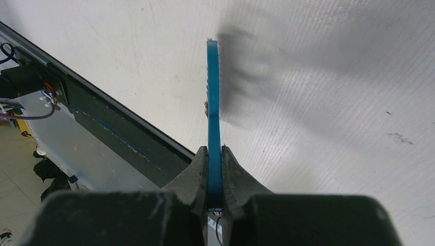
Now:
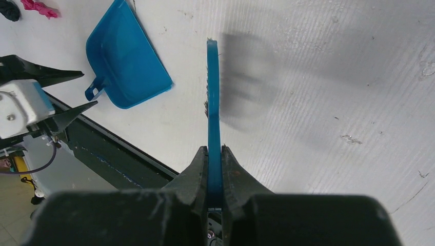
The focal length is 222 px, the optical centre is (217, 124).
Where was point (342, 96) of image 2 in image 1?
[403, 88]
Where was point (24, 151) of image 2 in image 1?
[22, 110]
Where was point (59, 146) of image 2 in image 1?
[58, 108]
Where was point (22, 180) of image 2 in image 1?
[22, 133]
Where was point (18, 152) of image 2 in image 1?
[16, 110]
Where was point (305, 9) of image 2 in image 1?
out of view
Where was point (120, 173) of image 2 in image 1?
[125, 143]
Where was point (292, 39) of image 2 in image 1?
[354, 10]
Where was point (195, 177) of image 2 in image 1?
on the gripper
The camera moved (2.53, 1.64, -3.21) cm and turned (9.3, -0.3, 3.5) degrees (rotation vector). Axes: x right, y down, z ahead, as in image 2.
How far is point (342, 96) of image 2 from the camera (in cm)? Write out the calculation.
In image 1: (403, 88)
Lens distortion: small
Without the rotation = (403, 88) rotated by (-9.3, 0.3, -3.5) degrees = (400, 113)
Parallax in x = 400 - 342 = 58 px
Pixels from centre = 400 - 217 = 183 px
Depth = (focal length × move right - pixels from centre × move ahead) / parallax = (222 × 2.53 - 183 × (-3.21)) / 58 = (561.66 - (-587.43)) / 58 = 1149.09 / 58 = 19.8 cm
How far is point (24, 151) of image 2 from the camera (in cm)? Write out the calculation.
In image 1: (22, 110)
Lens distortion: small
Without the rotation = (22, 110) rotated by (-9.3, 0.3, -3.5) degrees = (23, 158)
Parallax in y = 158 - 151 = 7 px, too small to triangulate
Depth by eye ≈ 81.7 cm
